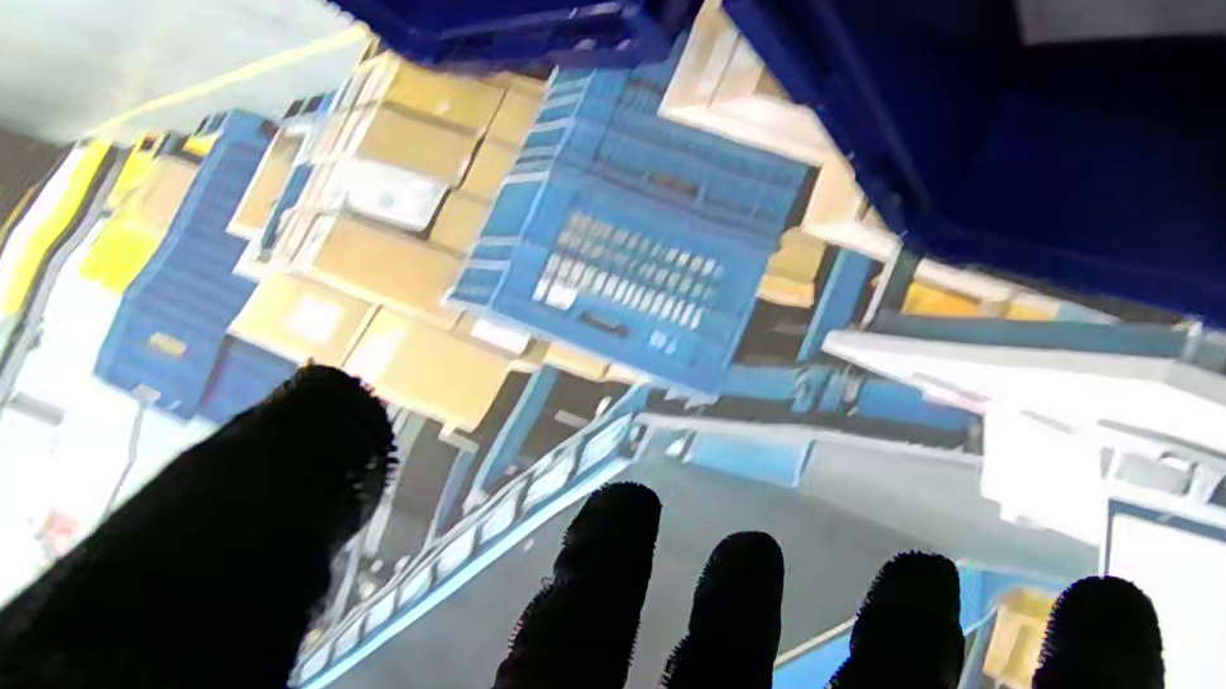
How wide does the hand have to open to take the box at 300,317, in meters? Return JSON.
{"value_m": 0.055}

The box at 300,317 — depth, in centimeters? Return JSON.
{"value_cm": 47.2}

